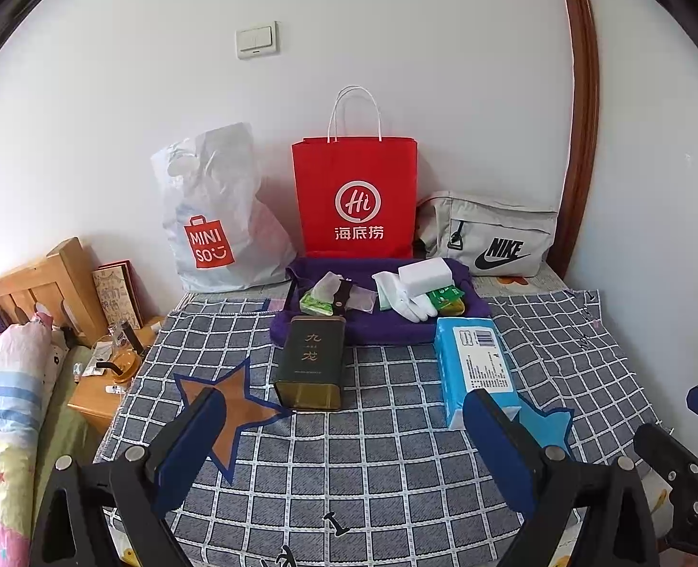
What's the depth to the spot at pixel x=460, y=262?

60 centimeters.

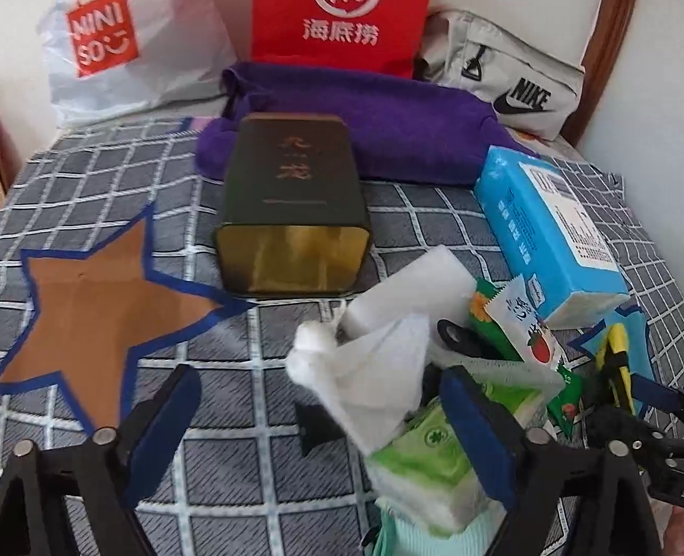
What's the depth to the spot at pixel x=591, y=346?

21 centimeters.

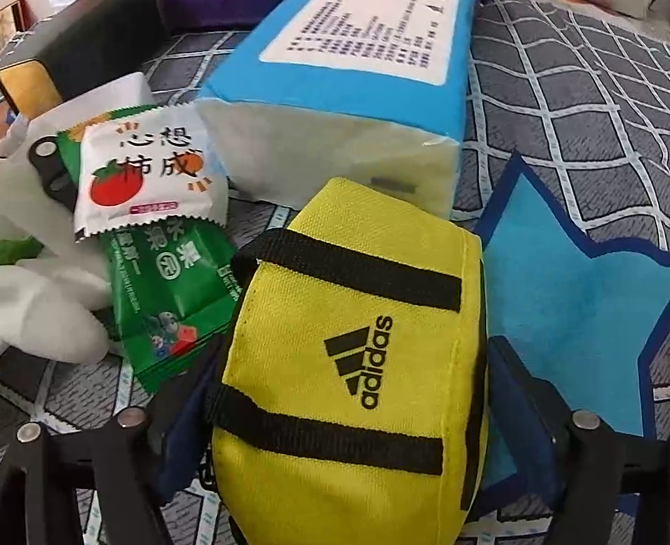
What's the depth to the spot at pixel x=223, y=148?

13 centimeters.

